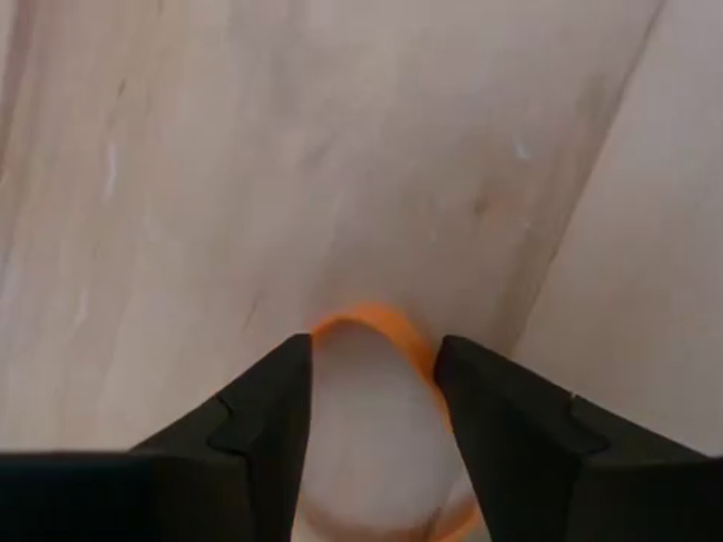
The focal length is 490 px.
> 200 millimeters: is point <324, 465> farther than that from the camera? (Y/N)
N
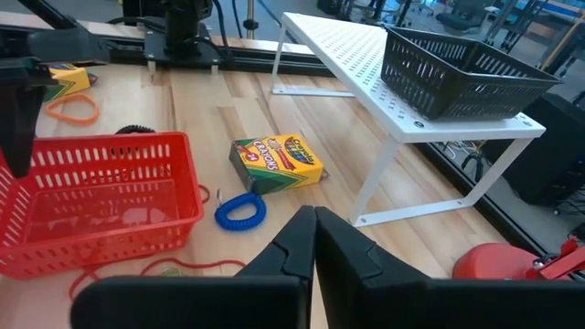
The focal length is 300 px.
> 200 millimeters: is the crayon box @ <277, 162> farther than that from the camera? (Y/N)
Y
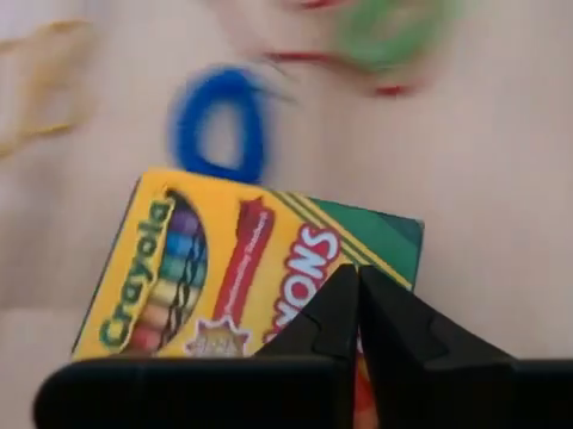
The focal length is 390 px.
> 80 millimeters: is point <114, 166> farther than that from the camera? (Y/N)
Y
